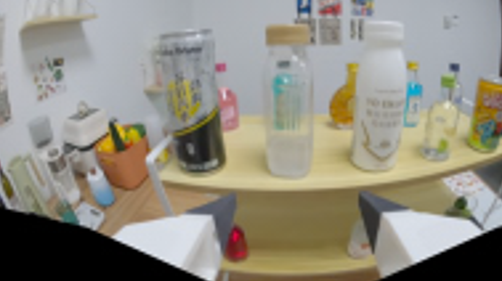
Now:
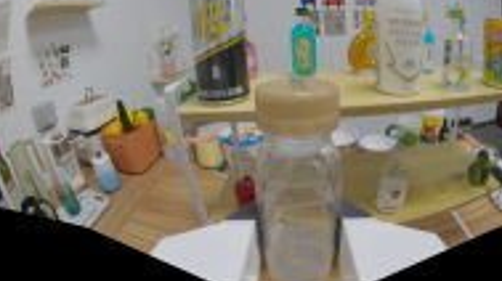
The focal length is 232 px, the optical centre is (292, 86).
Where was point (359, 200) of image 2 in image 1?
[334, 243]
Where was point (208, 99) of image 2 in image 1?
[186, 169]
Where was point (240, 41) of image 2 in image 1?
[212, 118]
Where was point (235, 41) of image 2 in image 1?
[206, 120]
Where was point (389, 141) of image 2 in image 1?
hidden
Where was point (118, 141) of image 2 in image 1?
[111, 159]
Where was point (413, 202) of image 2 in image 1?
hidden
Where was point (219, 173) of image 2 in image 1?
hidden
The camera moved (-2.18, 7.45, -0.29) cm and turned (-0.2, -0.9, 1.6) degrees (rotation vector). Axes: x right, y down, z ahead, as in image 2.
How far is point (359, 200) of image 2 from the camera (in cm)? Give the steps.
In image 1: (334, 243)
Lens distortion: too large to triangulate
Depth ≈ 29.9 cm
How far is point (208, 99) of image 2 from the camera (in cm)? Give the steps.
In image 1: (186, 169)
Lens distortion: too large to triangulate
Depth ≈ 21.4 cm
